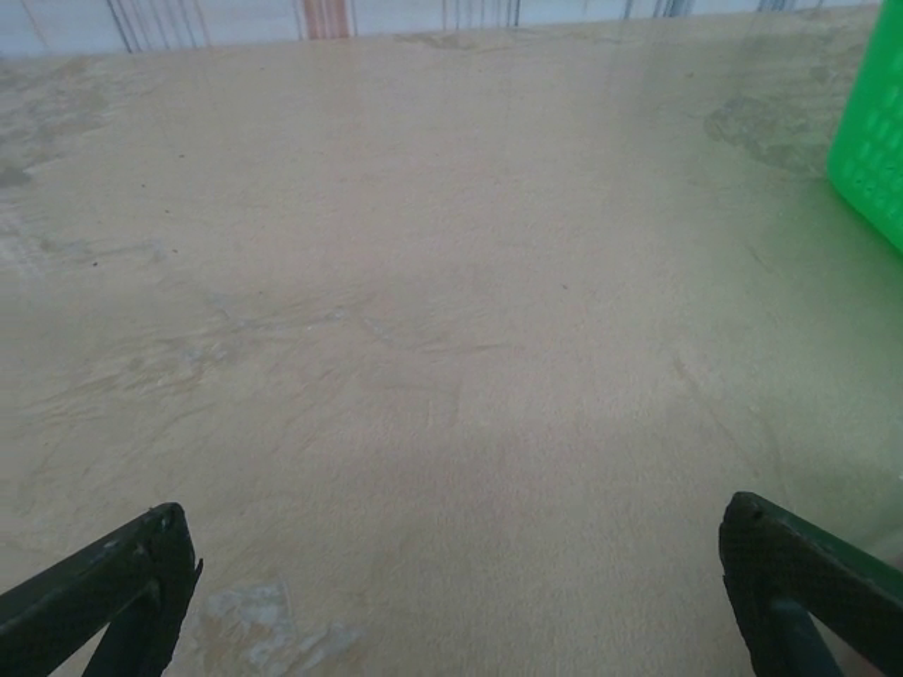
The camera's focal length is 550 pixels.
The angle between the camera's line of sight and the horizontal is 51 degrees.
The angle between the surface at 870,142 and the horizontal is 78 degrees.
